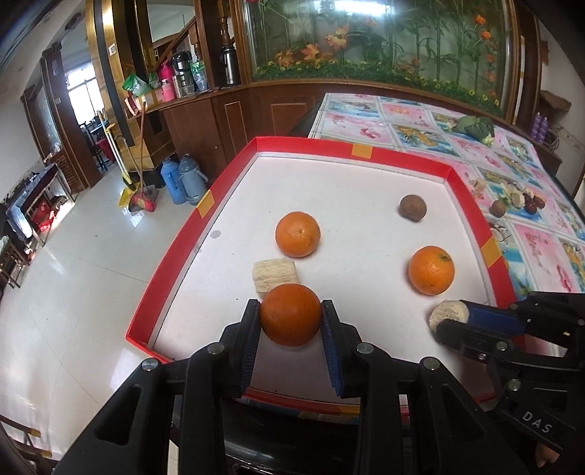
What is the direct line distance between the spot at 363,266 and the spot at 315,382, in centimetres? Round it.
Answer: approximately 9 cm
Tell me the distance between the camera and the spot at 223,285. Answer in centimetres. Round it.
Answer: approximately 15 cm
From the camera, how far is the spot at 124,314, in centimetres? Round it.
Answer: approximately 99 cm
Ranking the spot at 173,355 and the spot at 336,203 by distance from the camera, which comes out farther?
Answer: the spot at 336,203
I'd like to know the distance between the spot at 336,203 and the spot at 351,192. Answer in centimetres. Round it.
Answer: approximately 3 cm
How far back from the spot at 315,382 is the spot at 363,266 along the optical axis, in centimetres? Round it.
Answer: approximately 5 cm
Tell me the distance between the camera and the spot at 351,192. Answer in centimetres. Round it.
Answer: approximately 22 cm
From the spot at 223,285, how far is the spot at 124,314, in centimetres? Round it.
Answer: approximately 128 cm
